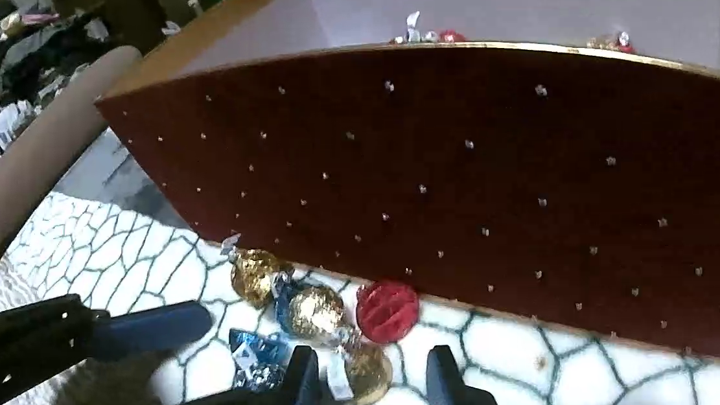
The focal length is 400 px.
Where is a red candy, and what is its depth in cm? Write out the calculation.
Location: (388, 306)
Endpoints: (356, 313), (418, 313)
Span in pixels = 418 - 356 = 62 px
Real span: about 2.1 cm
Distance = focal length * real span / span in pixels = 400 * 2.1 / 62 = 13.5 cm
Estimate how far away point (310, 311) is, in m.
0.13
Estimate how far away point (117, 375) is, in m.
0.16
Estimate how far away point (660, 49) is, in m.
0.15
